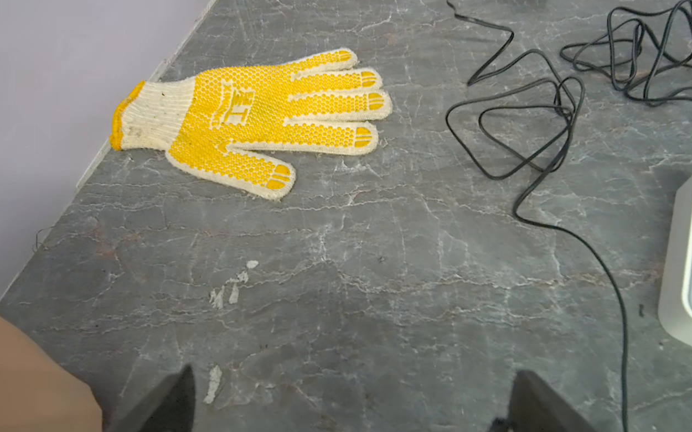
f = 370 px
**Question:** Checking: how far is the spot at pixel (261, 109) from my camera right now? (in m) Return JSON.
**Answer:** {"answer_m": 0.320}

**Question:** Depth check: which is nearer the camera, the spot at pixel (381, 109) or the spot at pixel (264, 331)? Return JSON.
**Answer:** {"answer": "spot at pixel (264, 331)"}

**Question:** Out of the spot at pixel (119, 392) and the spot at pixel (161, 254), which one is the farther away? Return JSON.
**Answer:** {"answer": "spot at pixel (161, 254)"}

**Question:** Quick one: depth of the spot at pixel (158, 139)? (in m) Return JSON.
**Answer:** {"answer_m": 0.306}

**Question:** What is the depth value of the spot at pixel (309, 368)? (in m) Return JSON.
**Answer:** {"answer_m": 0.218}

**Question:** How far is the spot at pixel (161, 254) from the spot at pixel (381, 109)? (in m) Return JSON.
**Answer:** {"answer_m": 0.198}

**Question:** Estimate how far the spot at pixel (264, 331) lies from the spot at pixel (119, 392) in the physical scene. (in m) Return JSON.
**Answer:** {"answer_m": 0.086}

